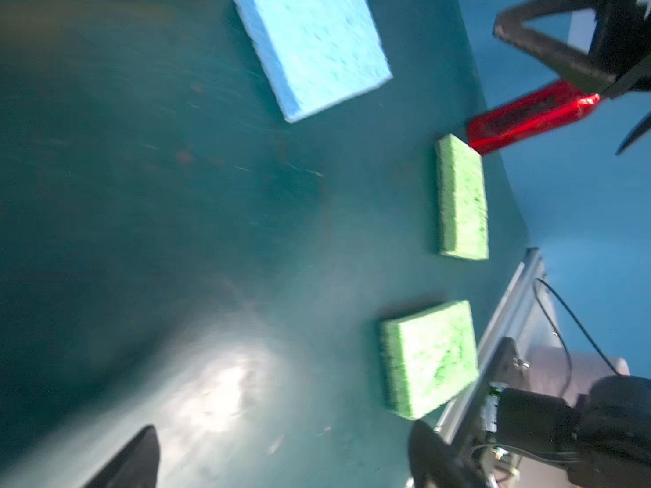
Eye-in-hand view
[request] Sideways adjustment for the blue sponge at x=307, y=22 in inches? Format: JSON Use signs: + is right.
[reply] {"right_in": 0.8}
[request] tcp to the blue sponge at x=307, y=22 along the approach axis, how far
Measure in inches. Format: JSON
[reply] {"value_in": 7.4}
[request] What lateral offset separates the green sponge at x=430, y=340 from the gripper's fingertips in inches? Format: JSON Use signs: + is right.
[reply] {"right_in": 5.0}
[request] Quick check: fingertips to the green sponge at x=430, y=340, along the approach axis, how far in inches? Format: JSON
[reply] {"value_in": 5.3}
